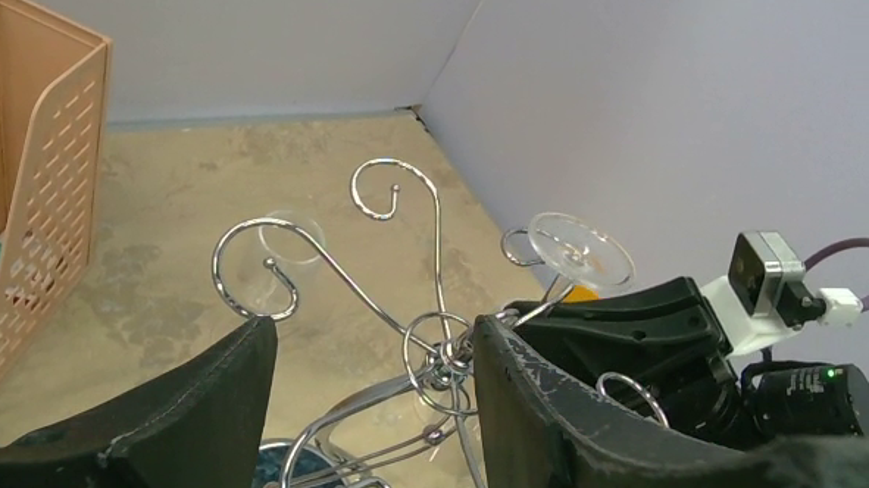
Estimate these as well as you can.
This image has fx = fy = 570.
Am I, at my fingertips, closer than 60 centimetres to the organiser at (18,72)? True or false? true
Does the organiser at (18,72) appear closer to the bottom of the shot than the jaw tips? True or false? false
